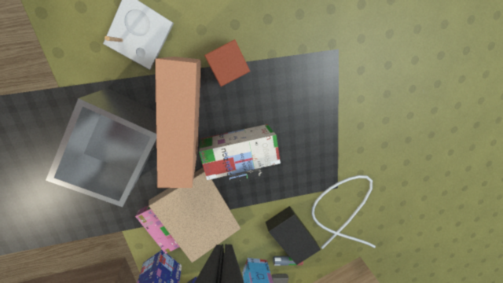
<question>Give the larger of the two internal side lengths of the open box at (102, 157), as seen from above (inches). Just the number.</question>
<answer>4.2</answer>
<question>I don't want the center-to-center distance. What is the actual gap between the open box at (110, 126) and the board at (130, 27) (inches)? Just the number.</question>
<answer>2.2</answer>
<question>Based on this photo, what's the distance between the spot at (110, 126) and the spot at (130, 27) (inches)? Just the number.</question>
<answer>5.9</answer>
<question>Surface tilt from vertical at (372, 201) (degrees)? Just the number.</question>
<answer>90</answer>
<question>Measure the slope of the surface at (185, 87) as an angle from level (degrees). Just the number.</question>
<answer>0</answer>
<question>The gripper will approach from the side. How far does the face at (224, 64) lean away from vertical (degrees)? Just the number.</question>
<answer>90</answer>
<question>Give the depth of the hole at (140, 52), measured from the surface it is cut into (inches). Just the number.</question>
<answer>0.2</answer>
